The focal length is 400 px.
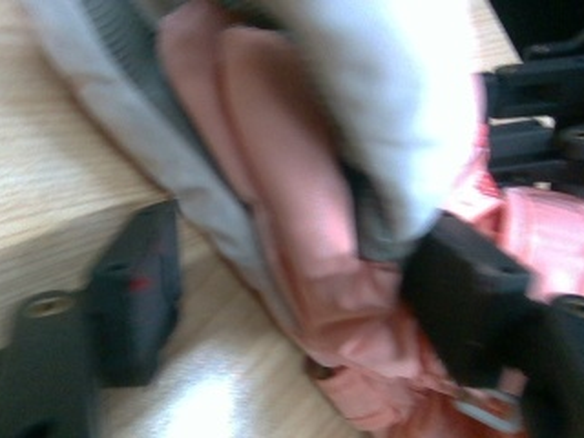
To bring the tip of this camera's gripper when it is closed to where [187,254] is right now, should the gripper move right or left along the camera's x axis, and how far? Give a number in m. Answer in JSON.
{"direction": "left", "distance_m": 0.028}

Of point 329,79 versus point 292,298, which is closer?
point 329,79

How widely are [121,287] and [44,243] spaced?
0.131 feet

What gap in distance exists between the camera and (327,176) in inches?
3.30

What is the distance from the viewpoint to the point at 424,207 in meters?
0.085

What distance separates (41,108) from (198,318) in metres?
0.070

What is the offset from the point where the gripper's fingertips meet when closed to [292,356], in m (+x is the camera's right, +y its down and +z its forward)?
(0.002, 0.035, 0.010)

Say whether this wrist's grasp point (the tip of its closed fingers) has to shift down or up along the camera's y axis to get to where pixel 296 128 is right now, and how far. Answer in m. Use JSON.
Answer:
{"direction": "up", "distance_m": 0.026}

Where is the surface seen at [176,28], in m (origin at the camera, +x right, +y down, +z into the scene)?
(-0.026, -0.043, 0.086)

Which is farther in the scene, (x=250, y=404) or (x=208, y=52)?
(x=250, y=404)

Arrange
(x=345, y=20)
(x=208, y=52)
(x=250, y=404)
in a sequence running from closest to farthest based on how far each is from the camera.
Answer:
(x=345, y=20) → (x=208, y=52) → (x=250, y=404)

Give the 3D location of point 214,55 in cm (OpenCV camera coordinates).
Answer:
(-1.7, -3.6, 8.7)

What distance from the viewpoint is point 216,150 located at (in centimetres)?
9.1

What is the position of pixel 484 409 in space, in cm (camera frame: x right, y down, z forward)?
(4.3, 4.3, 9.2)

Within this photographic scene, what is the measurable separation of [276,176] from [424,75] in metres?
0.033

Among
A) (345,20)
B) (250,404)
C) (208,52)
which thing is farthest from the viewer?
(250,404)

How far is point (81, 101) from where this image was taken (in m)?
0.105

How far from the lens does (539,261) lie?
9.6cm

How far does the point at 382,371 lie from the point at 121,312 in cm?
6.1

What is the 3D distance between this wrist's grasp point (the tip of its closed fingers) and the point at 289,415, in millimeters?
50

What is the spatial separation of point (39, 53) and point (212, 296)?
0.083 meters

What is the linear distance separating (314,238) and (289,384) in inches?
2.29

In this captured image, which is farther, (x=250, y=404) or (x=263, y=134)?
(x=250, y=404)

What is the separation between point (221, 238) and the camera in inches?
3.81

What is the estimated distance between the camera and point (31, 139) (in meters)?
0.094

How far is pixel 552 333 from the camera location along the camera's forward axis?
6.5cm

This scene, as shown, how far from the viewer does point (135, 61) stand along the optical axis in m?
0.088
